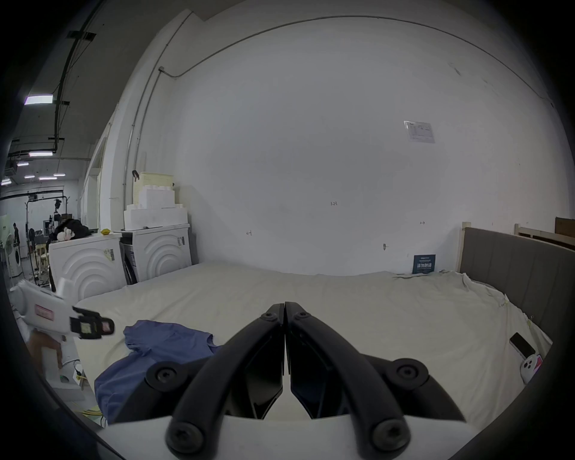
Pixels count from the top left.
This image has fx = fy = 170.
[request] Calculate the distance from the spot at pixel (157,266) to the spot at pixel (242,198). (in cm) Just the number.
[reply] 87.2
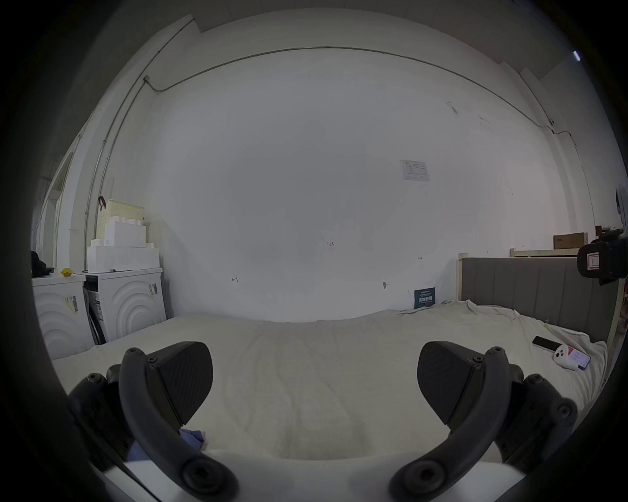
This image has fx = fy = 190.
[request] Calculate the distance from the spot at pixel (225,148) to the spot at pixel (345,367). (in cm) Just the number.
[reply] 156.9
